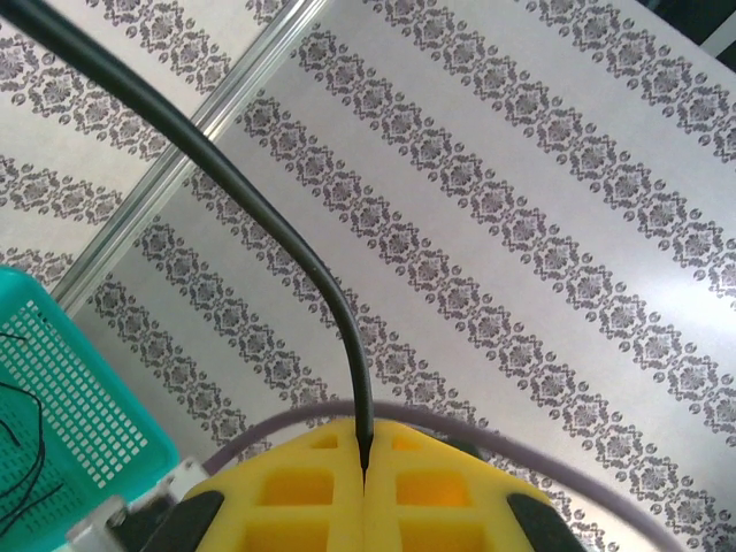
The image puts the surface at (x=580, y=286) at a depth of 628 millimetres.
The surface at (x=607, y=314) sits 622 millimetres from the camera.
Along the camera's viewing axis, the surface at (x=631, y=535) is 618 millimetres out.
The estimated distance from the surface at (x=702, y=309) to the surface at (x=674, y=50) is 351 millimetres.
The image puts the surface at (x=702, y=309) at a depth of 599 millimetres.
